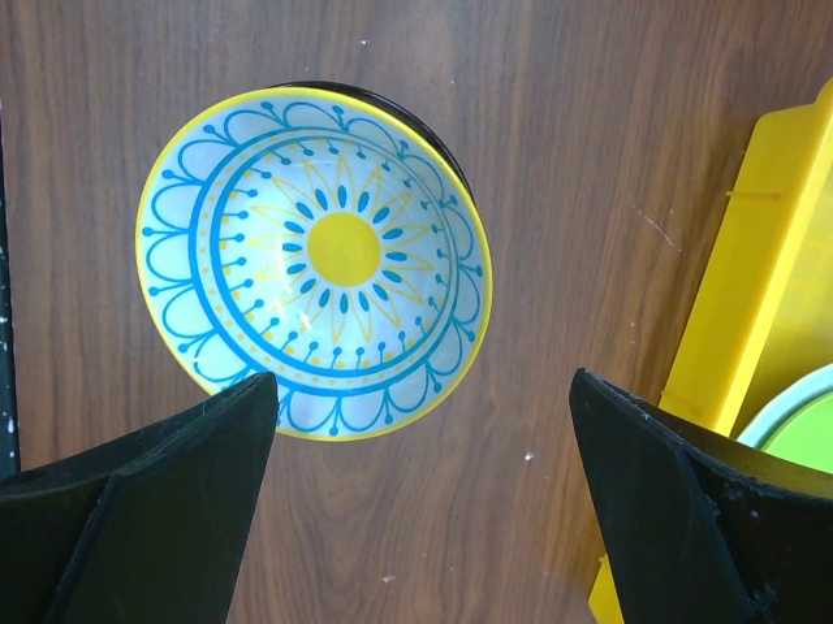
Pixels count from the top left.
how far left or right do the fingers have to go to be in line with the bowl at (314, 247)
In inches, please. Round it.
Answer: 2 inches left
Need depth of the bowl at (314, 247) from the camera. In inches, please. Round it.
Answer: 8 inches
